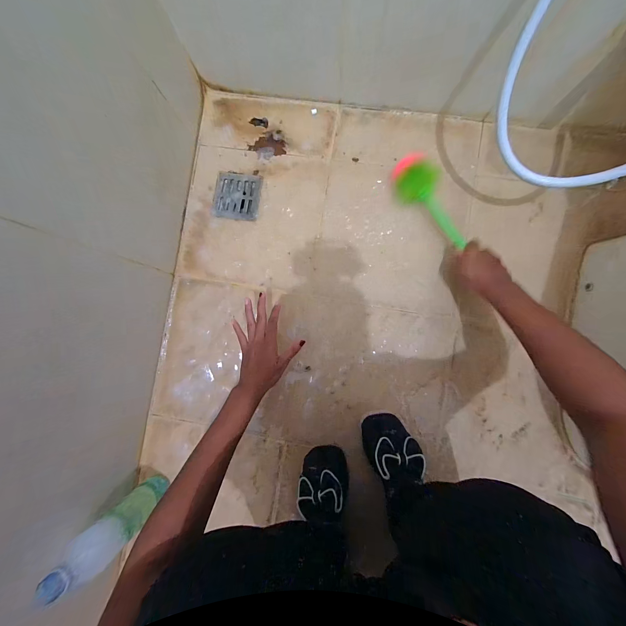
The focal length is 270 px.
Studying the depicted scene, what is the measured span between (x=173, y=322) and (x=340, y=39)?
0.63 m

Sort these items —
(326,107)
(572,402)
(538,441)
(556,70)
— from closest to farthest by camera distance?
(572,402), (556,70), (538,441), (326,107)

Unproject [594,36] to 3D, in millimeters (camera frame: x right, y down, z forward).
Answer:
(403, -396, 392)

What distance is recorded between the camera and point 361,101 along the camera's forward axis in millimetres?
570

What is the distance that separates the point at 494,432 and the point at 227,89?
89.2 cm

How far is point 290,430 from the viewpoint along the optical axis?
0.56 metres

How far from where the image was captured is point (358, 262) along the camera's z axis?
1.850ft

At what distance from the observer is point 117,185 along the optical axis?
1.435 feet

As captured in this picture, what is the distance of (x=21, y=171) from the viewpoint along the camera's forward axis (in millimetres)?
305

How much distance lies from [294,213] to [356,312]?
0.808ft

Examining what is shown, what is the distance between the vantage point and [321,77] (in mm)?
554

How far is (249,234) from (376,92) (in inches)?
15.12

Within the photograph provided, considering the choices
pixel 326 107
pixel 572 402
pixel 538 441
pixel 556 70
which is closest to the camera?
pixel 572 402

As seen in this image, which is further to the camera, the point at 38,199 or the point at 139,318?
the point at 139,318

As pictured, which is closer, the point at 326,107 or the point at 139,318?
the point at 139,318

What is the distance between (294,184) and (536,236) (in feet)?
1.65

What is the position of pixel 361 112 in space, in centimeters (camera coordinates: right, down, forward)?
(10.1, -42.0, 57.4)

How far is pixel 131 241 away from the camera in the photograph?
47.9cm

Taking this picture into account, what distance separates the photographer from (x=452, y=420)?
0.54 m

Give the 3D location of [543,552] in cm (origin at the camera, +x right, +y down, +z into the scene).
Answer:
(29.9, 31.1, 35.5)

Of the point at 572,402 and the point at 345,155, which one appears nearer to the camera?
the point at 572,402

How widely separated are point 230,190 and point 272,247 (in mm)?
161

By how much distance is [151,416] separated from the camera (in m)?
0.58
